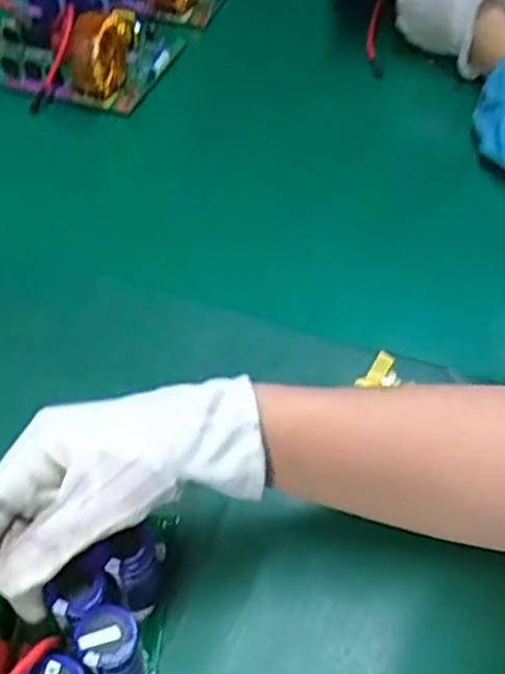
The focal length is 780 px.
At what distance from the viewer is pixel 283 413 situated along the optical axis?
384mm

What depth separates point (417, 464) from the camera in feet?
1.269

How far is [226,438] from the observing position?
359 mm

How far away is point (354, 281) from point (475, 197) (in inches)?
5.75

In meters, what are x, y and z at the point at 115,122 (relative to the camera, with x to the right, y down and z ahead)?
(-0.126, -0.193, 0.725)

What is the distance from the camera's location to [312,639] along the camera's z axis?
0.391 metres

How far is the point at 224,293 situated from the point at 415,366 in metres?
0.332

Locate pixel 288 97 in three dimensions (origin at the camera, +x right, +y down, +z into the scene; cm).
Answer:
(3.4, -23.8, 81.6)

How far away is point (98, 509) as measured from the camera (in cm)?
33.7

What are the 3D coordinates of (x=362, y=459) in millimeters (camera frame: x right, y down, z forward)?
(54, 62, 386)

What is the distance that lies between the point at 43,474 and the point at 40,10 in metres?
0.577

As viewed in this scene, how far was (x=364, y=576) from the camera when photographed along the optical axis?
420mm

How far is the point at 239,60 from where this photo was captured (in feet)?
2.710

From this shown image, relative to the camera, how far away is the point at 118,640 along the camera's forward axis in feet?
1.105

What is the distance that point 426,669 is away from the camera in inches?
15.37
